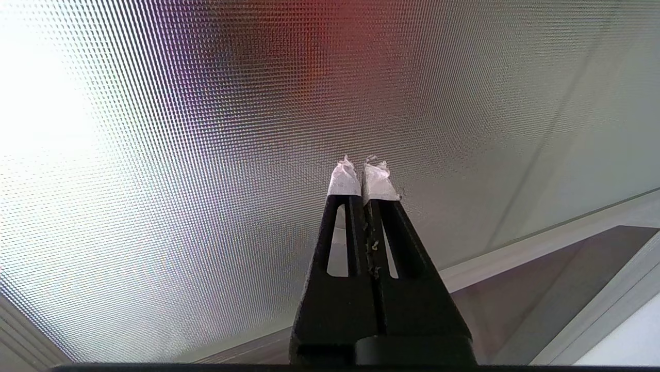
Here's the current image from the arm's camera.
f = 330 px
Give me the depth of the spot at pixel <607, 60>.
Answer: 288 mm
